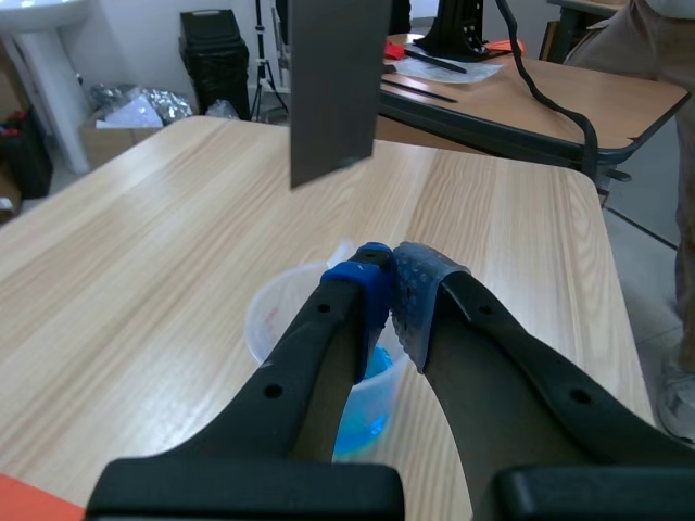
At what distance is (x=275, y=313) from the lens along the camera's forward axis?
9.71 inches

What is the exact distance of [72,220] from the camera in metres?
0.450

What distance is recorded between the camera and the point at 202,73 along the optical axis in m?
2.066

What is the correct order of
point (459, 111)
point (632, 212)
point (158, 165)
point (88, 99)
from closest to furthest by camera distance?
point (158, 165) → point (459, 111) → point (632, 212) → point (88, 99)

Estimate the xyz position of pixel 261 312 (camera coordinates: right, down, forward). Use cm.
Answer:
(-5.1, 2.5, 24.1)

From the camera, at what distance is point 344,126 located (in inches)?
5.76

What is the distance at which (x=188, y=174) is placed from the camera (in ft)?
1.746

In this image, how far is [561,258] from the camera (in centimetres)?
41.2

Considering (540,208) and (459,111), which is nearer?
(540,208)

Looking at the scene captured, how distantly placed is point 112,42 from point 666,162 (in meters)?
2.439

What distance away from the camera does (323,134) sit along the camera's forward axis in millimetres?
139

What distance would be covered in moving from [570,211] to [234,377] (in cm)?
40.1

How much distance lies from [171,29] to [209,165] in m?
2.014

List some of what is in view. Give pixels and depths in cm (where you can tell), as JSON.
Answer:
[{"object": "plate", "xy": [331, 86], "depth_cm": 13.2}, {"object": "beaker", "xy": [270, 314]}]

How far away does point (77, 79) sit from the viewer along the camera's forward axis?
6.614 ft

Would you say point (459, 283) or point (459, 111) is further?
point (459, 111)

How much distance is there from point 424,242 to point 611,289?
174mm

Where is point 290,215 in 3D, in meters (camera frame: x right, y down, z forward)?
(-0.066, -0.057, 0.463)
